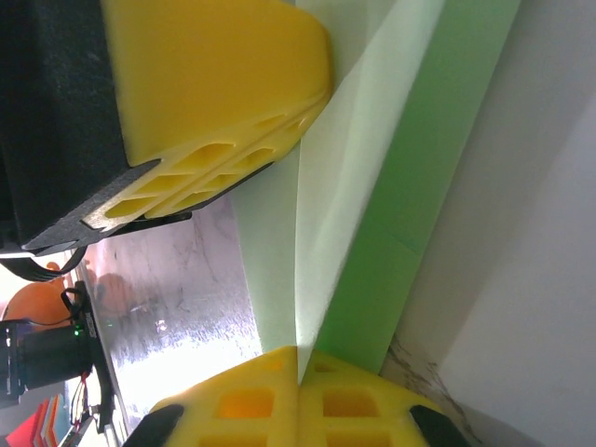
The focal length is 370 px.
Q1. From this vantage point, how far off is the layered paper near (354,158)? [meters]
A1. Approx. 0.075 m

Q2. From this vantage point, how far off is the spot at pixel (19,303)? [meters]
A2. Approx. 0.492 m

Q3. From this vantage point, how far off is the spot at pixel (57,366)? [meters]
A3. Approx. 0.396 m

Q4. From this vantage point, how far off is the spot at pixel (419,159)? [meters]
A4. Approx. 0.071 m

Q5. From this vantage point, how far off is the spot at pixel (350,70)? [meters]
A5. Approx. 0.072 m

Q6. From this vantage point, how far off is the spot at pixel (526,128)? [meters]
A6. Approx. 0.056 m

